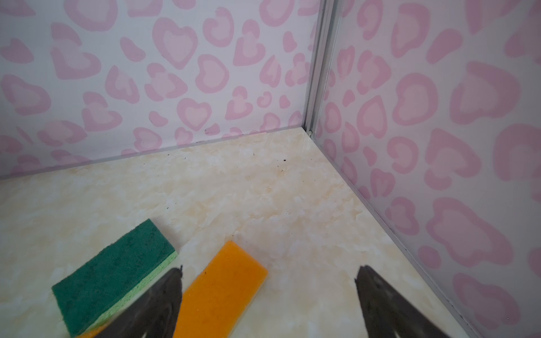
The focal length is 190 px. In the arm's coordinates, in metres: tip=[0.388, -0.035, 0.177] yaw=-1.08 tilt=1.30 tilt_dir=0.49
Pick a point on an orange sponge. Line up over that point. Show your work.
Orange sponge: at (223, 289)
Going straight down, the gripper lands: below the image
Gap right in the image ≈ -0.054 m
Gap up in the image ≈ 0.041 m
Image right, in the arm's axes = (cos(yaw), sin(yaw)) = (cos(-1.08), sin(-1.08)) = (0.471, -0.882)
Image up, in the arm's axes = (-sin(yaw), cos(yaw)) = (0.882, 0.471)
Move = gap right × image right + gap up × image up = -0.054 × (0.471, -0.882) + 0.041 × (0.882, 0.471) = (0.011, 0.067) m
New position = tip + move = (0.388, -0.035) + (0.011, 0.067) = (0.399, 0.032) m
Distance to move = √(0.011² + 0.067²) = 0.068 m
Lined up already (within 0.02 m)? 0.068 ≥ 0.02, so no
